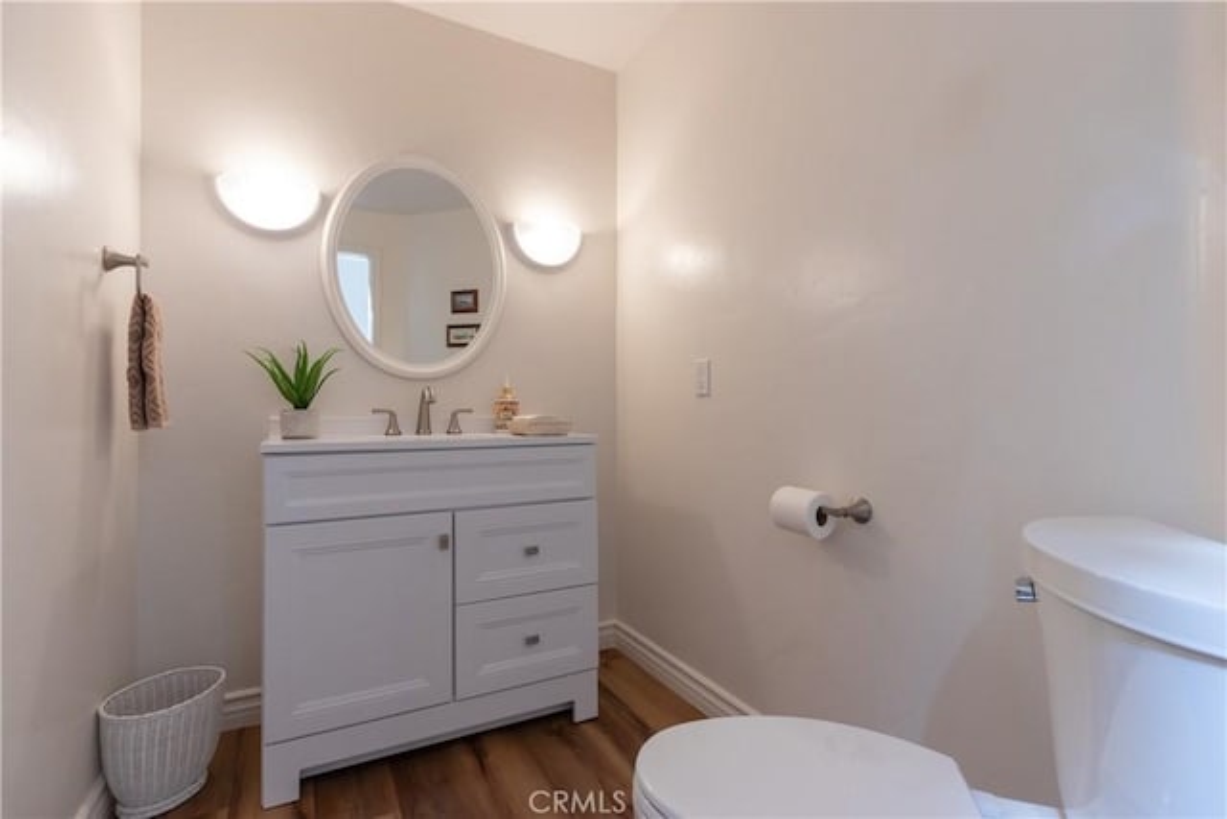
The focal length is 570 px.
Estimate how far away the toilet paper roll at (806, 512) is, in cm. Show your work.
Edges: (769, 500), (837, 523)
Actual size ≈ 16.2 cm
Apparent size = sqrt((837 - 769)^2 + (523 - 500)^2) = 72 px
Distance = focal length * actual size / apparent size = 570 * 16.2 / 72 = 128.2 cm
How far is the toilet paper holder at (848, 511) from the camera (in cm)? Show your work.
Edges: (819, 506), (873, 515)
Actual size ≈ 12.0 cm
Apparent size = sqrt((873 - 819)^2 + (515 - 506)^2) = 55 px
Distance = focal length * actual size / apparent size = 570 * 12.0 / 55 = 124.4 cm
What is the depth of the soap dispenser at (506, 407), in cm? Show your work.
Edges: (512, 385), (496, 430)
Actual size ≈ 16.8 cm
Apparent size = sqrt((512 - 496)^2 + (430 - 385)^2) = 48 px
Distance = focal length * actual size / apparent size = 570 * 16.8 / 48 = 199.5 cm
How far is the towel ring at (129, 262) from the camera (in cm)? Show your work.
Edges: (100, 254), (148, 265)
Actual size ≈ 11.5 cm
Apparent size = sqrt((148 - 100)^2 + (265 - 254)^2) = 49 px
Distance = focal length * actual size / apparent size = 570 * 11.5 / 49 = 133.8 cm
